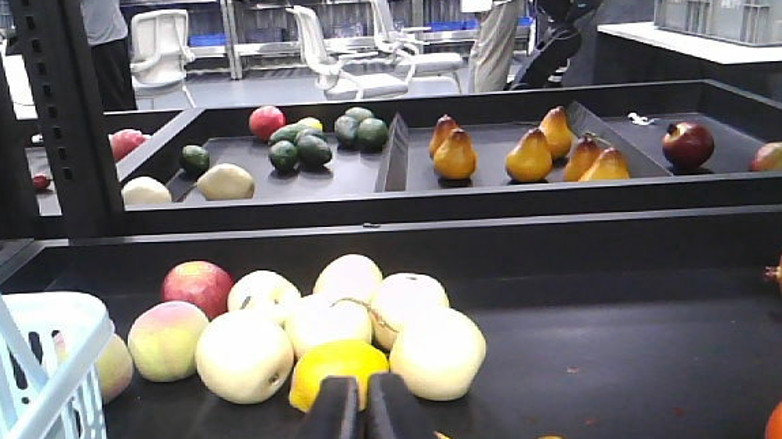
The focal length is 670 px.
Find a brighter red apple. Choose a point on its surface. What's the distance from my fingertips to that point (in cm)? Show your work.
Where the fingertips would meet: pixel (358, 424), depth ≈ 12.0 cm
Brighter red apple: pixel (688, 142), depth ≈ 111.4 cm
Ahead = object depth - fingertip depth = 111.4 - 12.0 = 99.4 cm
Right of the fingertips ≈ 54.4 cm
Down from the fingertips ≈ -22.0 cm
Straight-line distance = √(ahead² + right² + down²) = √(99.4² + 54.4² + (-22.0)²) = 115.4 cm
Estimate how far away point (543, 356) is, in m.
0.654
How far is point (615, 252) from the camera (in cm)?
80.4
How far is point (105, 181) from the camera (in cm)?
86.6
